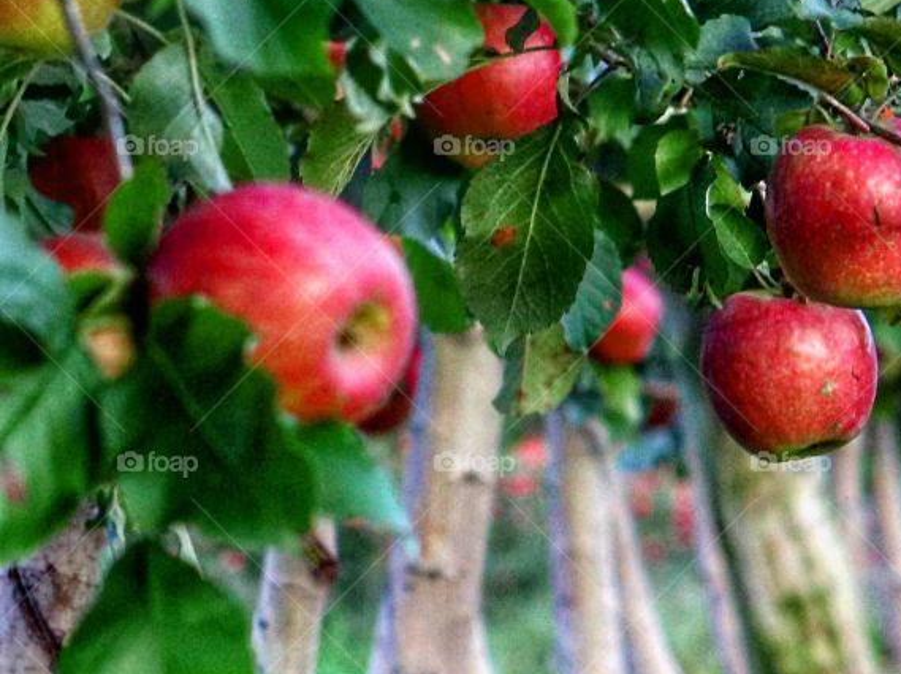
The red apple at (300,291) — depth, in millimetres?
793 millimetres, roughly.
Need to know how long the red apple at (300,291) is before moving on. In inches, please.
It comes to about 3.2 inches.
